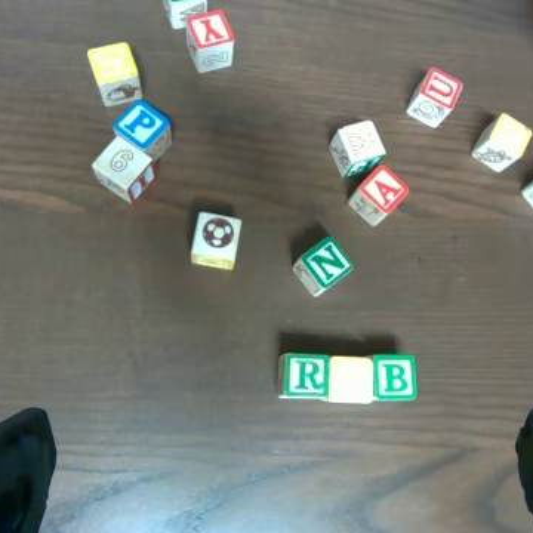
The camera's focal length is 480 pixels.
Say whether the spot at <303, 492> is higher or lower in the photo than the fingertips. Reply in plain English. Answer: The spot at <303, 492> is lower in the photo.
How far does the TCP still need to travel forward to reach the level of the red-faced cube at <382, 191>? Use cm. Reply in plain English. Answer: To be level with the red-faced cube at <382, 191>, the gripper must still advance 27.5 cm.
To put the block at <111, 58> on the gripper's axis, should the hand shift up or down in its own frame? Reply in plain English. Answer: To aim directly at the block at <111, 58>, the end effector must shift, in its own frame, up.
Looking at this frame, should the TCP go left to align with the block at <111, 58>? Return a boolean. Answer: True
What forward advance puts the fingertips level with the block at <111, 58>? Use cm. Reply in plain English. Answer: Projected onto the approach axis, the distance from the fingertips to the block at <111, 58> comes to 30.7 cm.
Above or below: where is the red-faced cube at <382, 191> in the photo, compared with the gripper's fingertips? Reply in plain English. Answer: The red-faced cube at <382, 191> appears above the gripper's fingertips in the photo.
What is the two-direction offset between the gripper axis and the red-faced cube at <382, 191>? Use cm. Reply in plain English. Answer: The alignment correction needed for the red-faced cube at <382, 191> in gripper coordinates is 7.5 cm right and 3.5 cm down.
